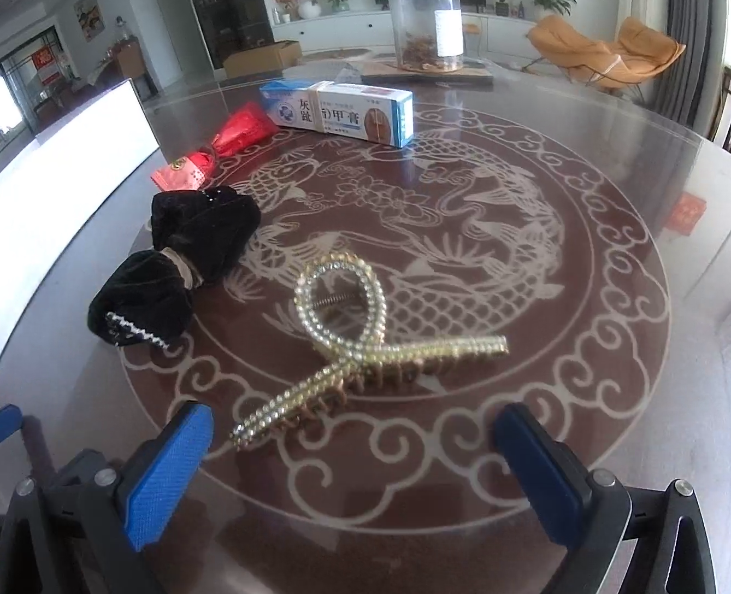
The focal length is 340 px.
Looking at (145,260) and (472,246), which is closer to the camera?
(145,260)

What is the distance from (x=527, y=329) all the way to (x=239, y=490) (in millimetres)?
138

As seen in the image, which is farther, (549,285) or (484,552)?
(549,285)

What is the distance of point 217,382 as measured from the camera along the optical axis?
0.138 m

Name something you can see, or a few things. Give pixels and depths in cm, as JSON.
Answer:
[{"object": "rhinestone hair clip", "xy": [363, 353], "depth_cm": 10.9}]

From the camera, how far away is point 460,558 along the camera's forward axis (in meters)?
0.086

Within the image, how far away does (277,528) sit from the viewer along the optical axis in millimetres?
99

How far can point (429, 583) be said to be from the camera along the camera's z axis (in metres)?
0.082

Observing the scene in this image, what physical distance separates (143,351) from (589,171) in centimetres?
32.7

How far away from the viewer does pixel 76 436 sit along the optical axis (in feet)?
0.400

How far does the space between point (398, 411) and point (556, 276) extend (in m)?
0.106

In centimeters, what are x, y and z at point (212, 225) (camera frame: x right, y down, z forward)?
(-7.7, -3.7, 15.6)

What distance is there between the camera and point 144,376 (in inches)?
5.60

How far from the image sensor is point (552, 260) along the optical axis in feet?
0.521

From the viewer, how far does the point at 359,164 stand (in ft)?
0.750

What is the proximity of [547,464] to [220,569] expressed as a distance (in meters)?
0.120

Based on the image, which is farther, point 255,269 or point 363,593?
point 255,269

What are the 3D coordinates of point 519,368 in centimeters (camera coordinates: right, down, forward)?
(6.4, 2.9, 12.7)
